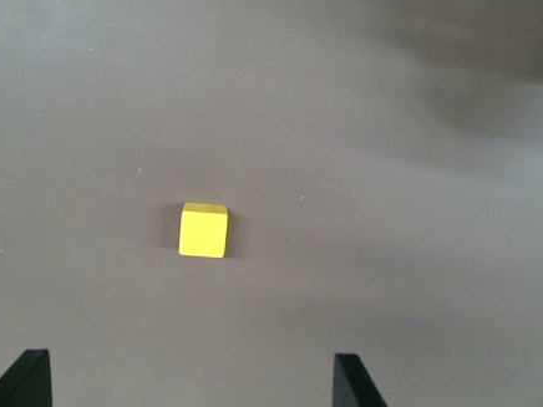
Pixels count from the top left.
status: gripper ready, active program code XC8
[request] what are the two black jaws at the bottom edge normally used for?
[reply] They're normally used for gripping and holding objects.
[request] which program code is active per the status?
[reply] The active program code is XC8.
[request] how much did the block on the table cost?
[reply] The photo can't show what the block cost.
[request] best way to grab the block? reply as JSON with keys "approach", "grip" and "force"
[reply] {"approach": "from above, centered over the block", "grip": "close the jaws on two opposite side faces", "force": "gentle but firm enough not to slip"}
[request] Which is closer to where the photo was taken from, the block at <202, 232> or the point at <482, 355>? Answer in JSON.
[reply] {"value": "block at <202, 232>"}
